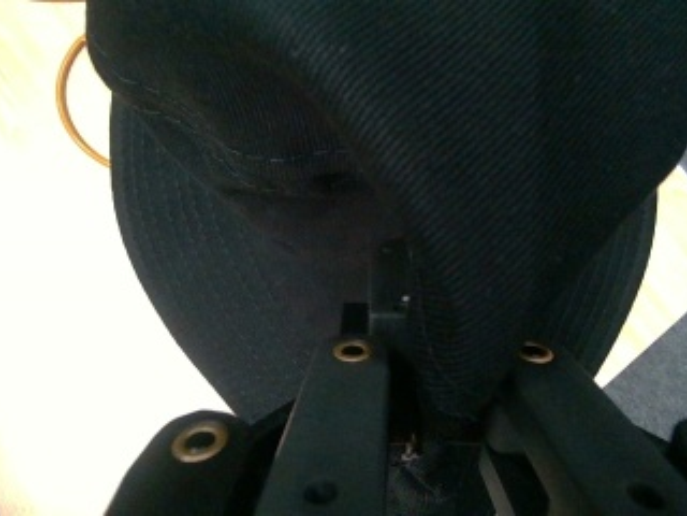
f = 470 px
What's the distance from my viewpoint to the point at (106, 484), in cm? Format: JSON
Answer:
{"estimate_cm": 32}
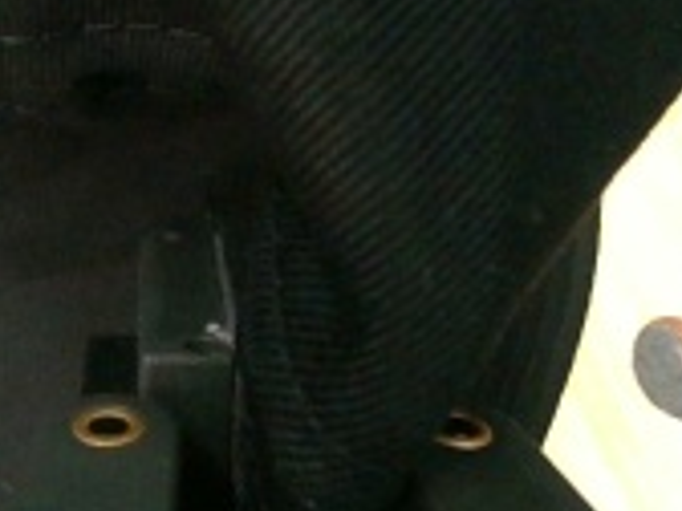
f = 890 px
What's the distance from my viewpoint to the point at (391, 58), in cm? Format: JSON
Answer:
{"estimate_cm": 7}
